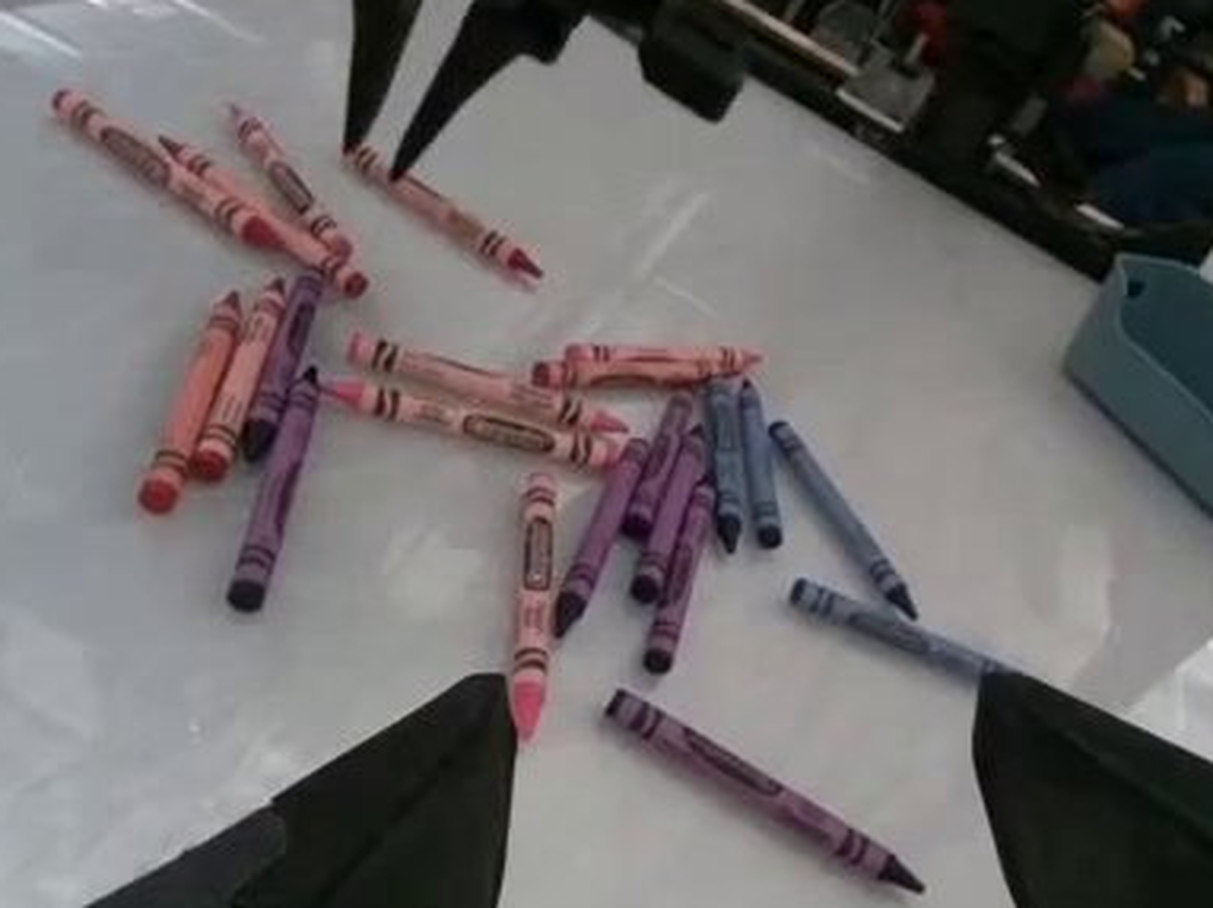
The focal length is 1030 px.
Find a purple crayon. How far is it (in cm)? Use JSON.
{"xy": [652, 725], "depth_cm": 24.0}
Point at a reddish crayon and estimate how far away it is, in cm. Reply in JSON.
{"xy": [214, 344], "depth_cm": 25.5}
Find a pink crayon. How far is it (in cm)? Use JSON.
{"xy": [382, 357], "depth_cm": 28.9}
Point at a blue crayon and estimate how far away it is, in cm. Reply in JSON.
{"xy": [843, 519], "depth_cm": 33.5}
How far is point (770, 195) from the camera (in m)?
0.53
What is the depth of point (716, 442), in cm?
32.7
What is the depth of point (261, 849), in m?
0.07
